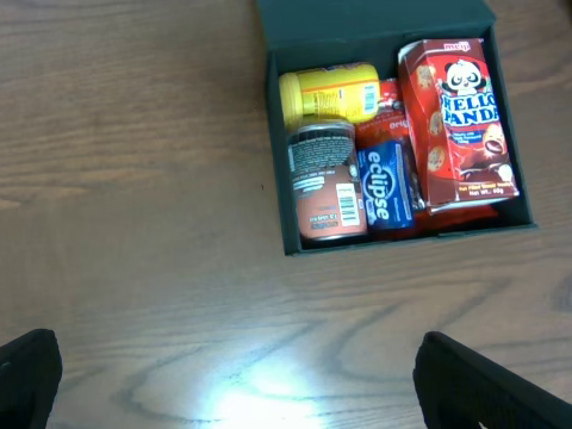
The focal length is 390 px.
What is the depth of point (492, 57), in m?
0.333
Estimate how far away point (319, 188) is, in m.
0.334
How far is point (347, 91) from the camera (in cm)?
35.0
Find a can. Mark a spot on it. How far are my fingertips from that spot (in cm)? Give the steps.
Where the fingertips would meet: pixel (229, 351), depth ≈ 9.5 cm
Can: pixel (322, 142), depth ≈ 33.7 cm
Forward = object depth − fingertip depth = 33.7 − 9.5 = 24.2 cm
Right of the fingertips ≈ 7.8 cm
Down from the fingertips ≈ -9.6 cm
Distance = √(forward² + right² + down²) = √(24.2² + 7.8² + (-9.6)²) = 27.2 cm
